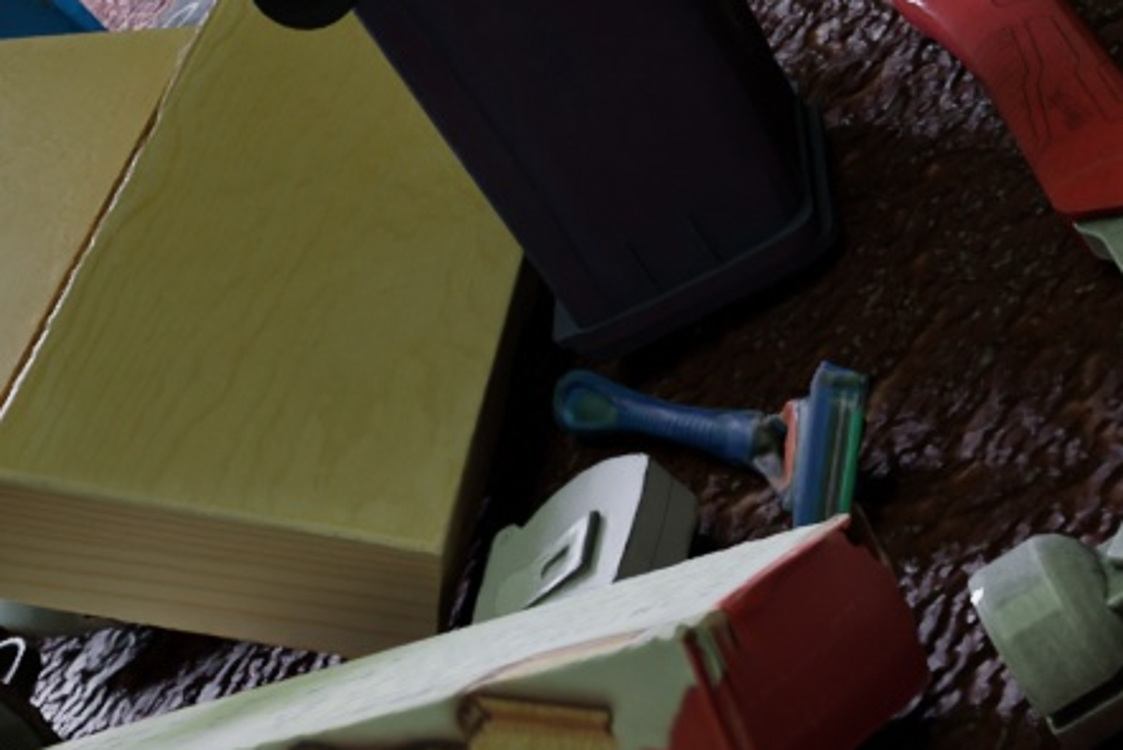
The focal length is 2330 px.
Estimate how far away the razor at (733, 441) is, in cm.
57.4
